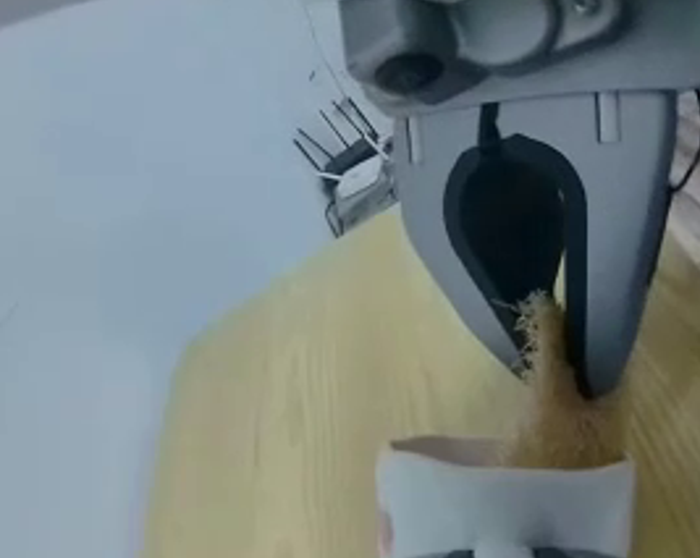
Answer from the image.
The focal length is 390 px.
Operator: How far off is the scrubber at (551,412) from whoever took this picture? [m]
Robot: about 0.111 m
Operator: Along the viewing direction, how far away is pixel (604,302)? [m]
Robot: about 0.102 m
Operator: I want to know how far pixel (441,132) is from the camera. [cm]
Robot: about 13.6 cm
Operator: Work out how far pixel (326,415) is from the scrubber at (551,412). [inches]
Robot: about 9.9 in
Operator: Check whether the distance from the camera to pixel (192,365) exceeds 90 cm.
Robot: no
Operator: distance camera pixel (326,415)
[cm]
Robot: about 33.5 cm
